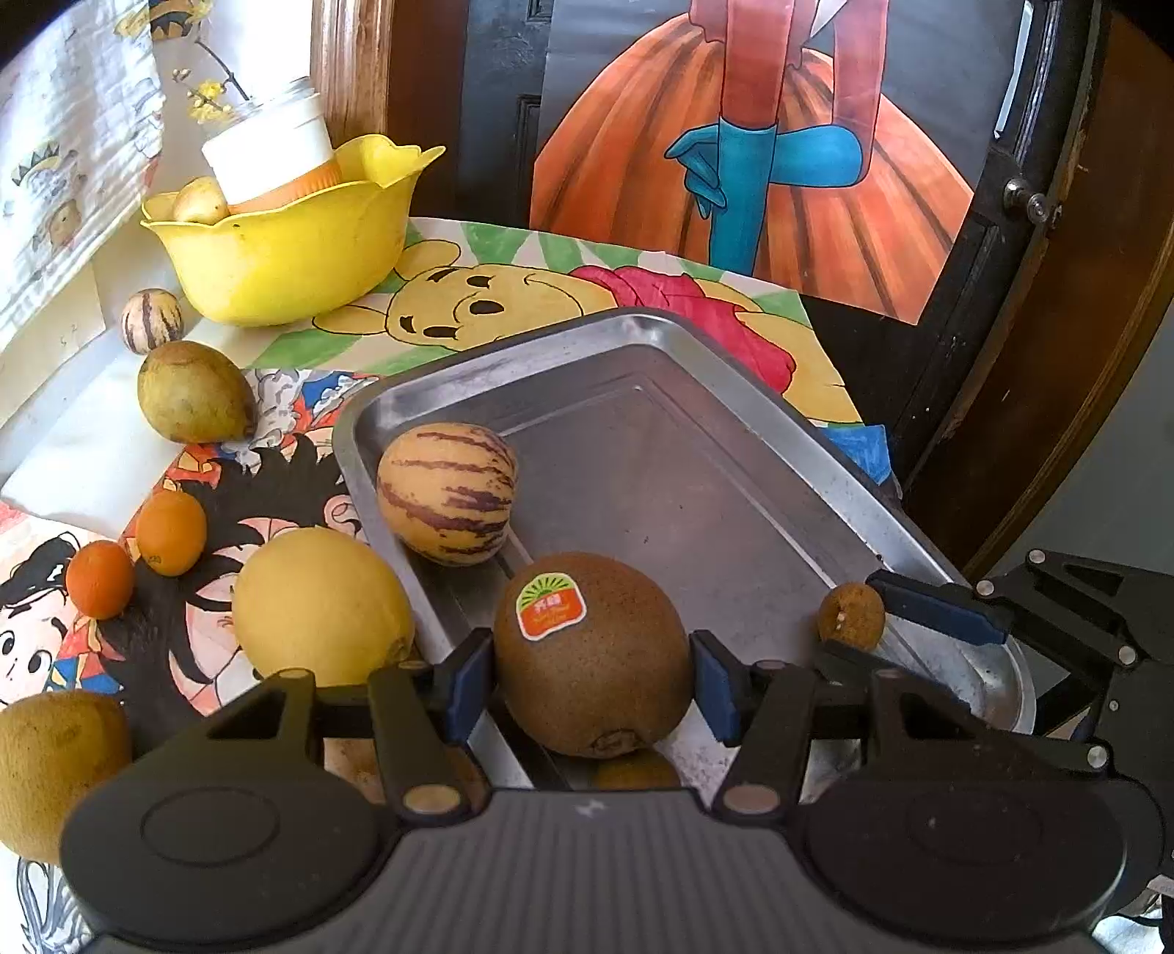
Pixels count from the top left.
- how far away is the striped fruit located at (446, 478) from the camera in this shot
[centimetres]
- 16.9 centimeters
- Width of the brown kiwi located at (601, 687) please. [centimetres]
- 5.0 centimeters
